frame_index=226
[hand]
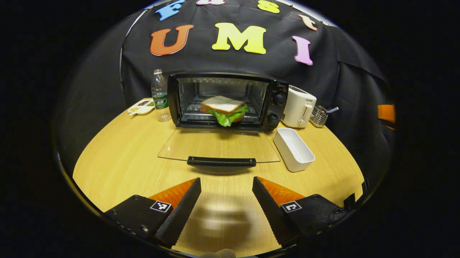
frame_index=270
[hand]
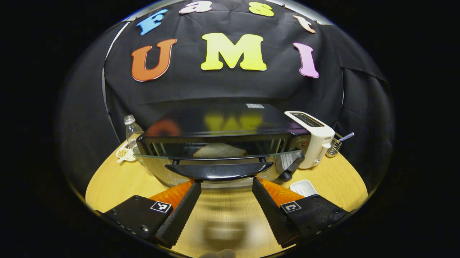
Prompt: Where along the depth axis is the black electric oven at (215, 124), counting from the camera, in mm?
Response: Its depth is about 195 millimetres.

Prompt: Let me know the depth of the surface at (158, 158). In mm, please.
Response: 126 millimetres or so.

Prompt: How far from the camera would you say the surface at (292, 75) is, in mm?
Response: Somewhere near 492 millimetres.

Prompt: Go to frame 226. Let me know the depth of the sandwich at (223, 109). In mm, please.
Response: 315 millimetres or so.

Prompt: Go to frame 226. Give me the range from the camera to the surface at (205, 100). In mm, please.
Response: Estimated at 353 millimetres.

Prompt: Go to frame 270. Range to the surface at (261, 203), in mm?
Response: Somewhere near 100 millimetres.

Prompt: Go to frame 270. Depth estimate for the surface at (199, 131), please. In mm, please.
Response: Approximately 169 millimetres.

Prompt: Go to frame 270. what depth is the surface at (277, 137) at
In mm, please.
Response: Approximately 167 millimetres.

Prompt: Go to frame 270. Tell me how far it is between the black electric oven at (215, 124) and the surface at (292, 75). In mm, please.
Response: Straight line: 592 millimetres.

